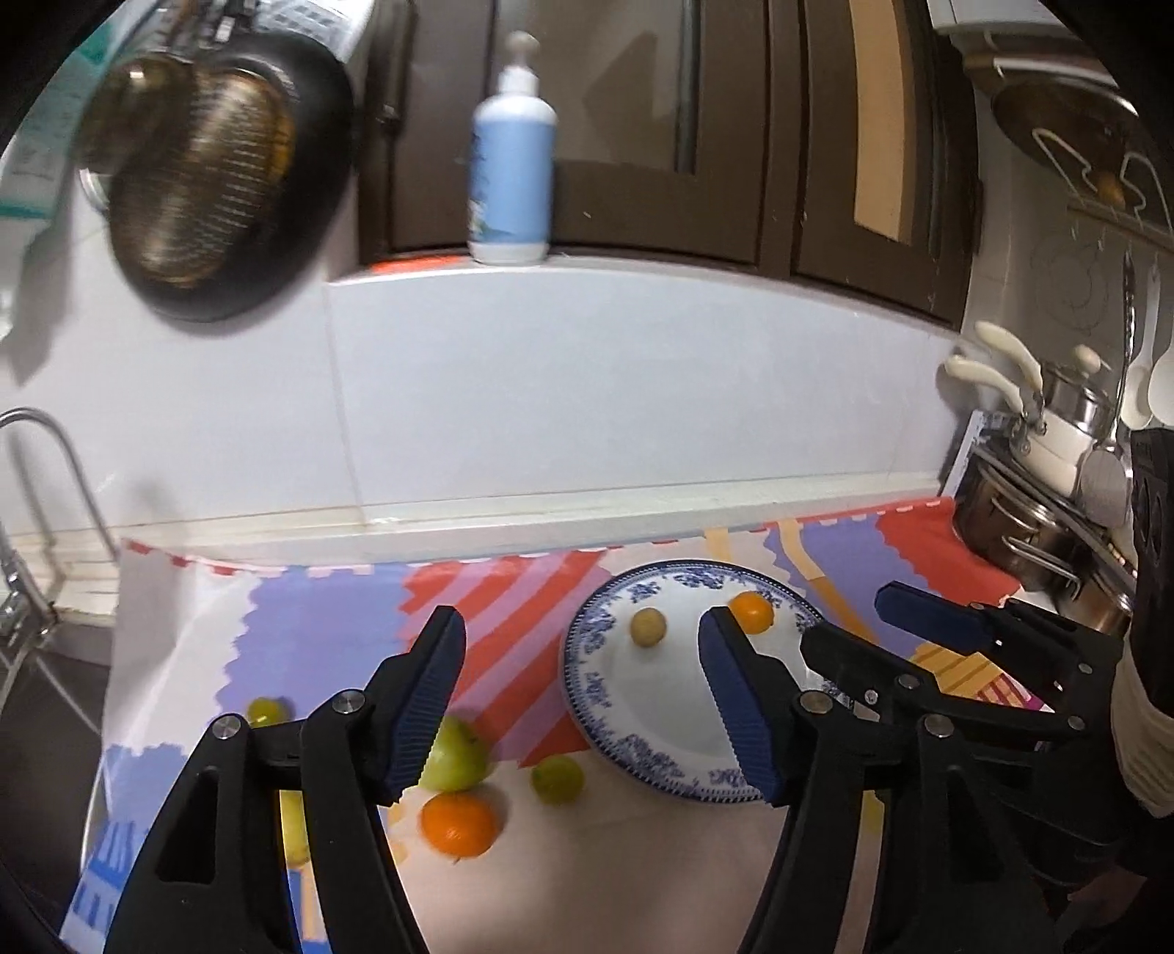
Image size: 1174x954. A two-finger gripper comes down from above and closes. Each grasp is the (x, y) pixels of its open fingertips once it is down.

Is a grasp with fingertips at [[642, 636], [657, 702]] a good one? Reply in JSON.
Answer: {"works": false, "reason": "finger_hits_object"}

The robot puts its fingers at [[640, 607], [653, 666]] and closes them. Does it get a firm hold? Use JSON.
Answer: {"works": true}

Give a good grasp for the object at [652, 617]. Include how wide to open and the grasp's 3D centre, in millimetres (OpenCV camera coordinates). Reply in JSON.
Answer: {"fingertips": [[615, 628], [677, 641]], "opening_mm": 48, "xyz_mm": [48, 101, 324]}

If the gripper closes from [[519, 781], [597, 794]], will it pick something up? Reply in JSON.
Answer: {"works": true}

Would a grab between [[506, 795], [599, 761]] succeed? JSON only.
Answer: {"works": true}

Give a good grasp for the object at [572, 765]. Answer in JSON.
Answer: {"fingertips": [[515, 782], [602, 784]]}

